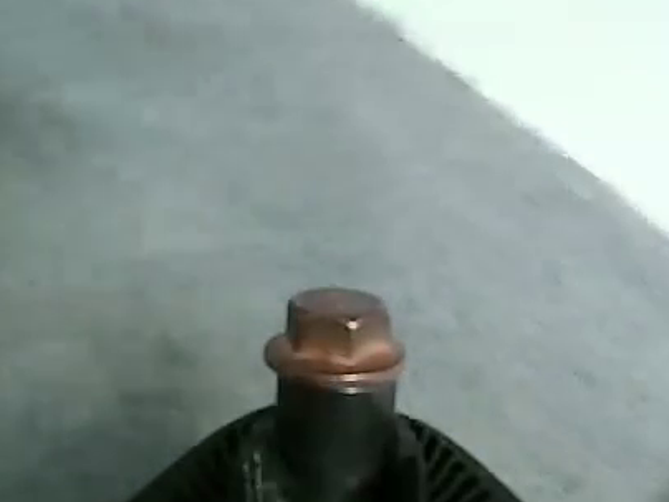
**Tell me the distance from the viewpoint to the sleeved bolt @ [332, 388]. (in meters)**
0.110

**Please determine whether the point at [625, 100] is closer to the camera than the point at [601, 395]. Answer yes or no.**
No.

**Is distance camera to the point at [375, 38] smaller than 0.74 meters? Answer yes or no.**
Yes.

**What's the depth to the point at [237, 370]? (in meters)**
0.245

**Where along the depth axis is the point at [497, 363], counting from the camera? (in meters)**
0.300

**depth of the point at [535, 317]
(in meters)**
0.334

**Tell me the distance between the sleeved bolt @ [332, 388] and the point at [375, 38]. (in meters)**
0.408

